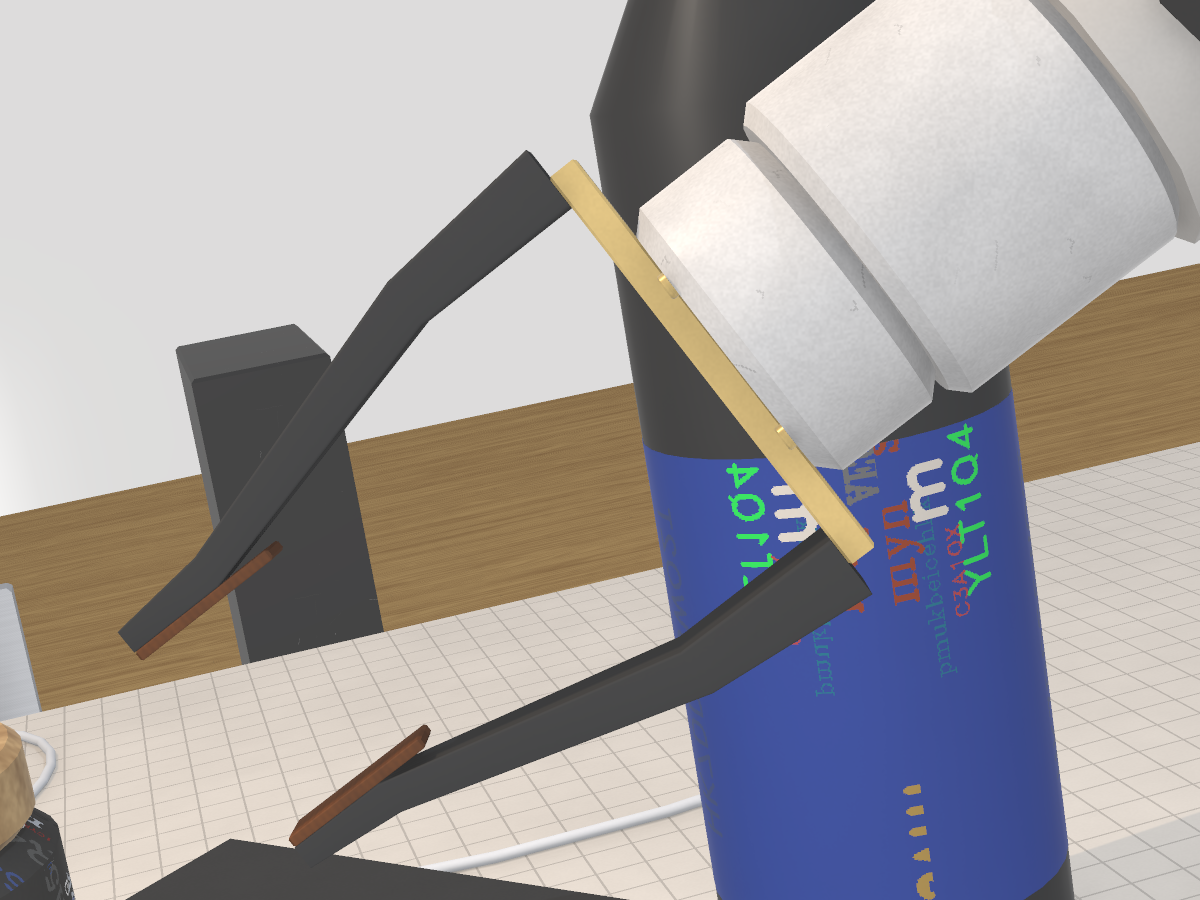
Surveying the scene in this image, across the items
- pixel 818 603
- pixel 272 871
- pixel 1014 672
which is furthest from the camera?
pixel 272 871

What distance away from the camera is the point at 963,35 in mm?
341

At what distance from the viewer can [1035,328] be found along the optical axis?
0.357 metres

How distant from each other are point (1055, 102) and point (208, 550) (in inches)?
6.82

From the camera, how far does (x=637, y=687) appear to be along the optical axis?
1.236ft

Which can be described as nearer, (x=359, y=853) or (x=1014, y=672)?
(x=1014, y=672)

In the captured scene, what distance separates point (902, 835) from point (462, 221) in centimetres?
18.2

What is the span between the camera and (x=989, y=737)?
1.495 feet

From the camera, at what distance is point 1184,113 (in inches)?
13.21

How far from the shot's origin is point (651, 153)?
435 millimetres

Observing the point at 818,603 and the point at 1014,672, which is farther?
the point at 1014,672

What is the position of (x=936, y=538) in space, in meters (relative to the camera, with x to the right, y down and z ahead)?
(0.074, 0.020, 0.442)

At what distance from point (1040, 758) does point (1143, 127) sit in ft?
0.596

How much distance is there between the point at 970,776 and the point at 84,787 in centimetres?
42.9

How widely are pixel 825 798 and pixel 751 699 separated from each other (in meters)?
0.028

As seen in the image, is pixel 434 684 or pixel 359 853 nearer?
pixel 359 853

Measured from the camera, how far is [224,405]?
210.8 cm

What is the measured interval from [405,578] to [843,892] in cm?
311.2

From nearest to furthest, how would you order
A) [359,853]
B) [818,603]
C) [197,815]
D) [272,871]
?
1. [818,603]
2. [272,871]
3. [359,853]
4. [197,815]

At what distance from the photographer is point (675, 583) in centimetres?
47.2

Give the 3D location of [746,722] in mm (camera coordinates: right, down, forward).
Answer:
(34, 63, 461)

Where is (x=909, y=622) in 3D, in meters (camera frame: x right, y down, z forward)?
(0.068, 0.038, 0.444)

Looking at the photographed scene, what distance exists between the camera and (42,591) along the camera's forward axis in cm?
389.8
